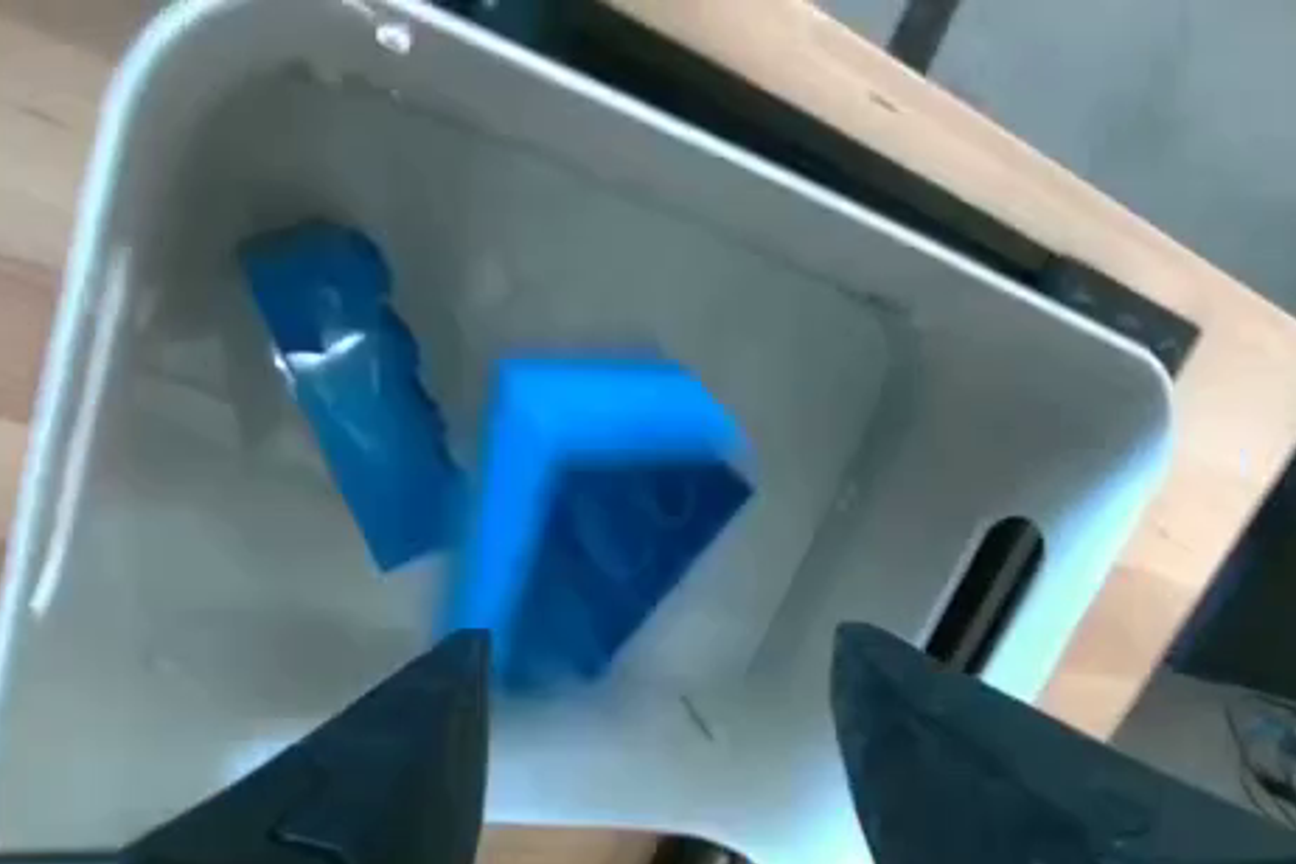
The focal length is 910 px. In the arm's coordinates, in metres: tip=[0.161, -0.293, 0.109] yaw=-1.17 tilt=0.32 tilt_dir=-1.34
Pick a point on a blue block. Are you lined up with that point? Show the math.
Blue block: at (321, 279)
Going straight down, the gripper lands at: (471, 395)
Offset right in the picture ≈ -0.033 m
Offset up in the picture ≈ 0.033 m
Picture right, in the arm's axes = (cos(yaw), sin(yaw)) = (cos(-1.17), sin(-1.17)) = (0.390, -0.921)
Picture up, in the arm's axes = (-sin(yaw), cos(yaw)) = (0.921, 0.390)
Move = offset right × picture right + offset up × picture up = -0.033 × (0.390, -0.921) + 0.033 × (0.921, 0.390) = (0.018, 0.043) m
Goal = tip + move = (0.161, -0.293) + (0.018, 0.043) = (0.179, -0.250) m
Length of the move = √(0.018² + 0.043²) = 0.047 m
Lined up (within 0.02 m)? 0.047 ≥ 0.02, so no
